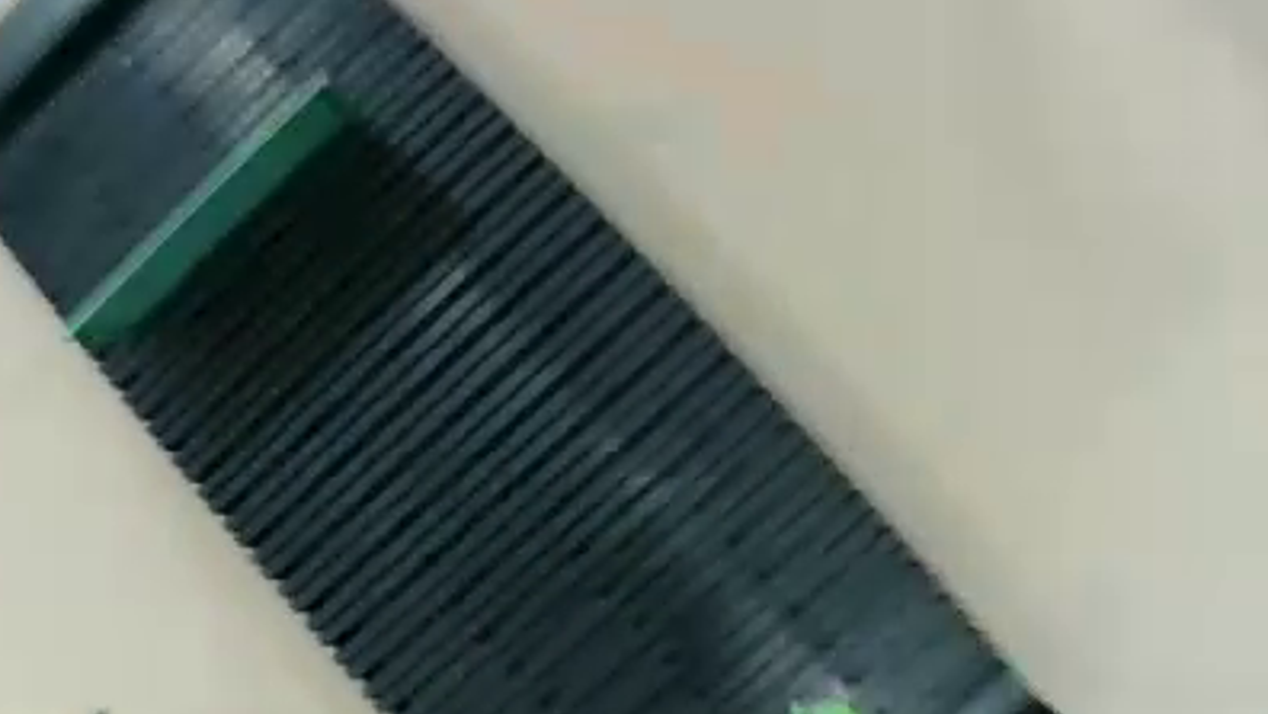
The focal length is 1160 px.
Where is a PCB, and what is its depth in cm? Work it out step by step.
Pixel: (209, 206)
Opposite edges: (80, 340), (335, 93)
Span in pixels = √((335 - 80)² + (340 - 93)²) = 355 px
Actual span ≈ 12.3 cm
Depth = focal length · actual span / span in pixels = 1160 · 12.3 / 355 = 40.2 cm
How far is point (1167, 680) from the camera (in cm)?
37.1
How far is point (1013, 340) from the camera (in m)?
0.390
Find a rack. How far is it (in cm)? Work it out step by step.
Pixel: (529, 561)
Opposite edges: (295, 606), (670, 292)
Span in pixels = √((670 - 295)² + (606 - 292)²) = 489 px
Actual span ≈ 17.2 cm
Depth = focal length · actual span / span in pixels = 1160 · 17.2 / 489 = 40.8 cm
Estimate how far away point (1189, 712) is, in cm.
36.8
